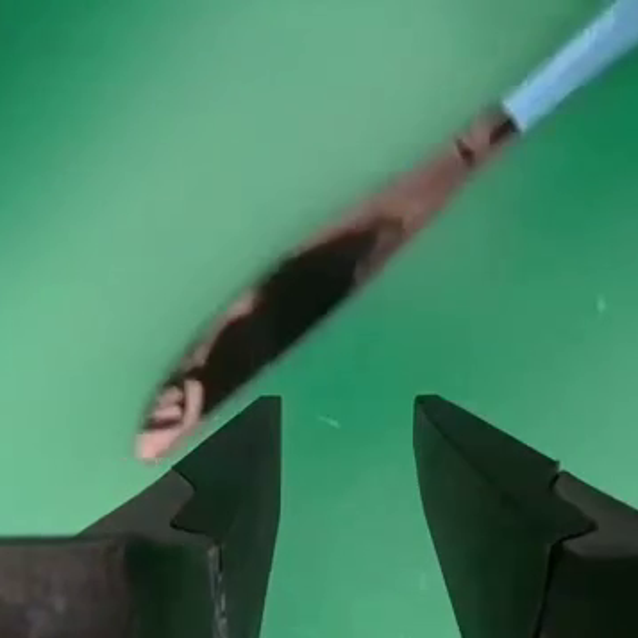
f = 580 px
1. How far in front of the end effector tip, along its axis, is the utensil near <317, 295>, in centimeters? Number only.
4.6
